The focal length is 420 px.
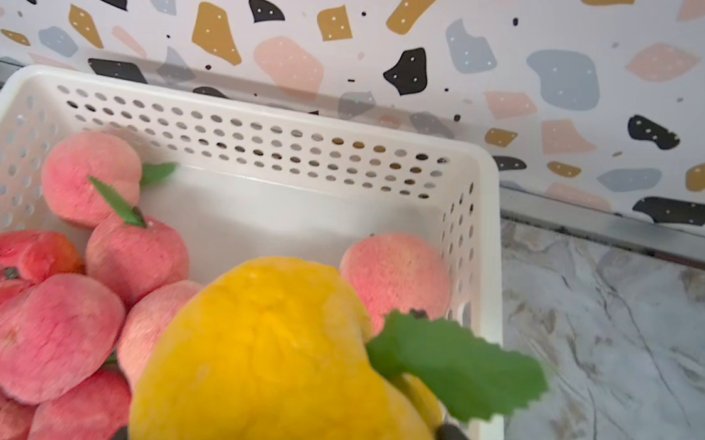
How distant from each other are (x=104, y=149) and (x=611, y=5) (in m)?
0.318

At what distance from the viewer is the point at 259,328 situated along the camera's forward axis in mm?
77

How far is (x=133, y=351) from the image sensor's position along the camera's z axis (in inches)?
8.51

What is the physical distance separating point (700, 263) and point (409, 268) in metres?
0.277

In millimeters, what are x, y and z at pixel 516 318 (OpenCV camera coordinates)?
(117, 67, 338)

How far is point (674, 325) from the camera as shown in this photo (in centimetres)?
35.5

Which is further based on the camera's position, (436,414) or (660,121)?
(660,121)

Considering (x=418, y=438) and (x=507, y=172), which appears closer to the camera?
(x=418, y=438)

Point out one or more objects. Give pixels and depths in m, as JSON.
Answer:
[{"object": "yellow peach", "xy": [281, 420], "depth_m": 0.071}]

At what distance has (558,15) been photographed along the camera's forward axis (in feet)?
0.854

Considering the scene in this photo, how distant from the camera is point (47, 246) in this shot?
0.243m

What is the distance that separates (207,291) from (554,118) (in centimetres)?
30.8

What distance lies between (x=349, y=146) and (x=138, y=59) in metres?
0.210

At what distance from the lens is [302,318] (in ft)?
0.261

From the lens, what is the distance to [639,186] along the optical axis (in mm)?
374

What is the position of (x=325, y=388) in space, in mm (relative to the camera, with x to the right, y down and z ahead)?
(-5, 27, 74)

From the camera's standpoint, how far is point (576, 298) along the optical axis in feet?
1.153

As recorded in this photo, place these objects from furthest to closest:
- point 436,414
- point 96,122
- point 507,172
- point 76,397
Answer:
point 507,172
point 96,122
point 76,397
point 436,414
